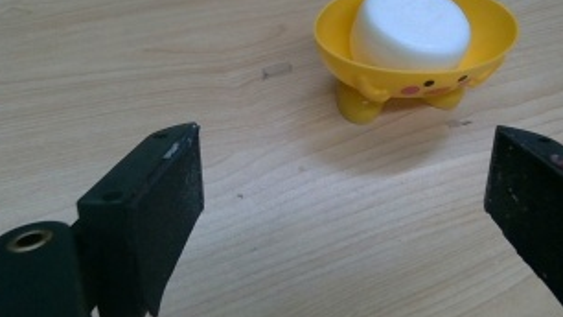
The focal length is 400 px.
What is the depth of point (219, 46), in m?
0.28
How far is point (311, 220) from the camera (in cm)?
21.5
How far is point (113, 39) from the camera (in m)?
0.27
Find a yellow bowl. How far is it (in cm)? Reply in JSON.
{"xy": [372, 83], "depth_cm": 21.5}
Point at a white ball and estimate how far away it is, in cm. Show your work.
Location: (413, 28)
Edges: (354, 26), (470, 26)
Apparent size = 470 - 354 = 116 px
True size ≈ 6.5 cm
Depth = focal length · true size / apparent size = 400 · 6.5 / 116 = 22.4 cm
